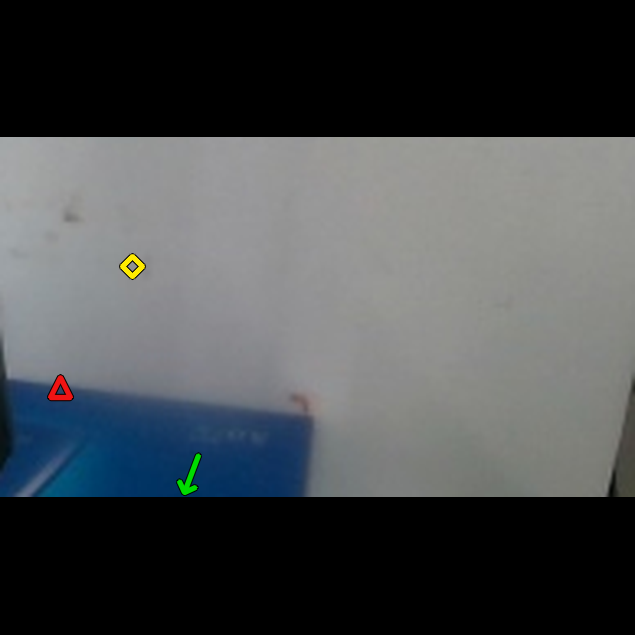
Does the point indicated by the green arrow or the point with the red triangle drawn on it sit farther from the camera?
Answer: The point with the red triangle drawn on it.
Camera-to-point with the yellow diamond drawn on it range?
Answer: 12.6 inches.
